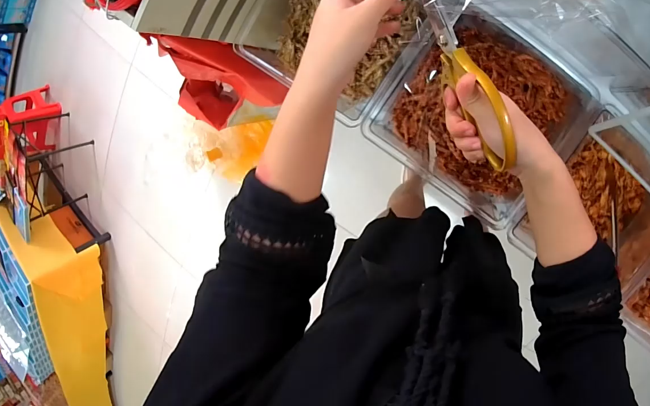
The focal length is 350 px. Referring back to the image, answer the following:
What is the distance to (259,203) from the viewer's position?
289mm

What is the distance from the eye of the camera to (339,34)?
238mm

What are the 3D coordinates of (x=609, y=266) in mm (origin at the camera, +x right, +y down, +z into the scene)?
(271, 66, 256)

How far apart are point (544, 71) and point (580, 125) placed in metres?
0.112

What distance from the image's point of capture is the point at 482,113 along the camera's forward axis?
25.2cm

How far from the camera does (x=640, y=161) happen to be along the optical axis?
534mm

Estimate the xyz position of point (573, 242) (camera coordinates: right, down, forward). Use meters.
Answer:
(0.228, 0.039, 0.268)

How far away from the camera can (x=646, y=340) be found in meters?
0.464

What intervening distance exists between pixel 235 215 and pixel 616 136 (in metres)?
0.764

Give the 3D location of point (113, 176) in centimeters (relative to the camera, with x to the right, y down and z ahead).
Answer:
(-124.6, -13.9, 177.7)

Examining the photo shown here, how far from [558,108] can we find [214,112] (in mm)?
962

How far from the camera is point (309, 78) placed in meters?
0.252

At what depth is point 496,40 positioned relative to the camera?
21.12 inches

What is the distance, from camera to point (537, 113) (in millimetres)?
496

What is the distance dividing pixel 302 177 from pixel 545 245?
241 mm

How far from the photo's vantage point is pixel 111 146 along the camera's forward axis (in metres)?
1.725

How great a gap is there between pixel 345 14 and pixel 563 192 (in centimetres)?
23.6
